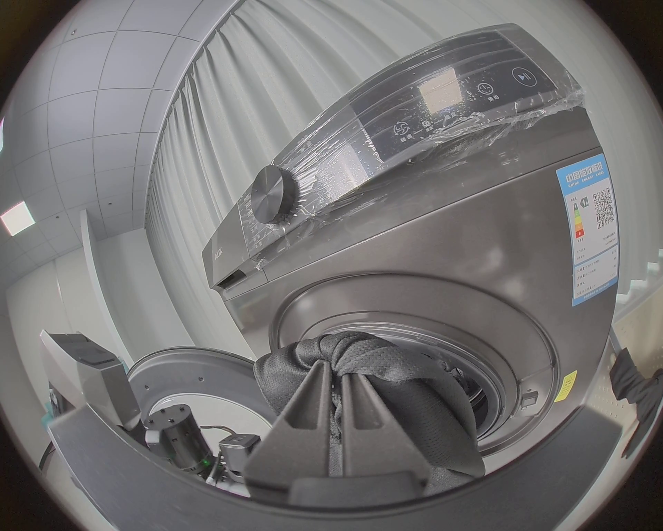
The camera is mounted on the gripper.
Question: How far away from the viewer does the point at (x=386, y=255) sit in mm? Roughly is fine.
Answer: 145

Question: At what distance from the camera does the point at (x=377, y=167) appear in mm? Roughly is fine.
Answer: 116

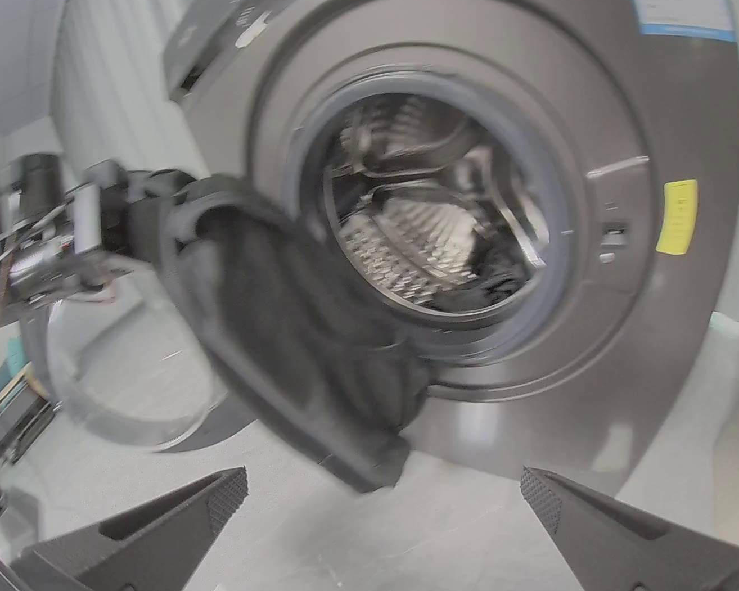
Question: How far away from the viewer does the point at (x=252, y=562) sit in mm? Roughly is fine.
Answer: 399

Question: At what distance from the camera does the point at (x=548, y=179) appear in mm? Roughly is fine.
Answer: 189

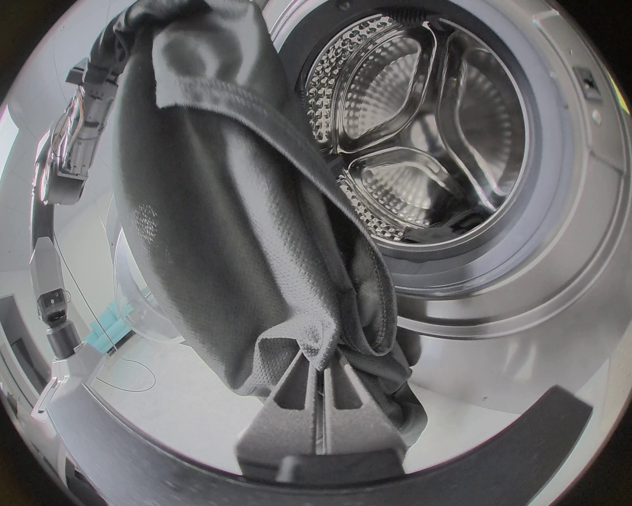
Question: How far away from the viewer does the point at (x=430, y=367) sit in mm? Roughly is fine.
Answer: 225

Question: At what distance from the camera does the steel drum at (x=420, y=132) appear in mm? Roughly is fine.
Answer: 282

